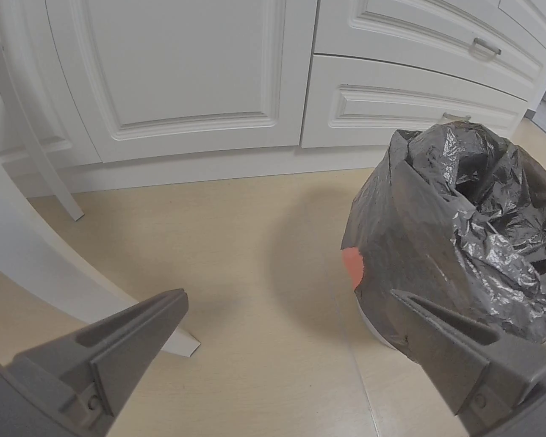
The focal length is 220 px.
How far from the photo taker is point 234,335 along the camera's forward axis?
0.963 ft

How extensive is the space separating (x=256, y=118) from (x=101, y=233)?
37.6 centimetres

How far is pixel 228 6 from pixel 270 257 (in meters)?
0.382

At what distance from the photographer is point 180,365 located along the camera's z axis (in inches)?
10.35

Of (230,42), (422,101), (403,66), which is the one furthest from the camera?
(422,101)

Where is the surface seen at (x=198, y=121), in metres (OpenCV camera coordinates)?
(-0.130, -0.164, 0.344)

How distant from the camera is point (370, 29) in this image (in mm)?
243

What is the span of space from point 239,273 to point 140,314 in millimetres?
284

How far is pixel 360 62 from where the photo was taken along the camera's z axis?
0.288 metres

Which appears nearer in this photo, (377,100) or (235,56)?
(235,56)

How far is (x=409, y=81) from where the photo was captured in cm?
32.1

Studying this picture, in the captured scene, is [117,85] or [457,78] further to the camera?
[457,78]

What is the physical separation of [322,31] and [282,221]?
32.9 centimetres

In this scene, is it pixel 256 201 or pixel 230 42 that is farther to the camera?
pixel 256 201

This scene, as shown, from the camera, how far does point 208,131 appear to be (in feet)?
1.178

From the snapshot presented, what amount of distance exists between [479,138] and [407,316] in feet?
0.834

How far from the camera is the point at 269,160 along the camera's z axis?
0.442 m

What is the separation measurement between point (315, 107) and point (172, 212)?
0.338m

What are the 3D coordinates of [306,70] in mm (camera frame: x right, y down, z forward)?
(51, -232, 295)

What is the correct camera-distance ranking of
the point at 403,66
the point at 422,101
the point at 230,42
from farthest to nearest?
the point at 422,101 > the point at 403,66 > the point at 230,42

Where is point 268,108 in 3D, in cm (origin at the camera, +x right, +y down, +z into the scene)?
(-1.0, -18.7, 34.3)

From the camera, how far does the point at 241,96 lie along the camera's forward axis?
0.318 m

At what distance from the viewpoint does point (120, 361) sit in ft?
0.179
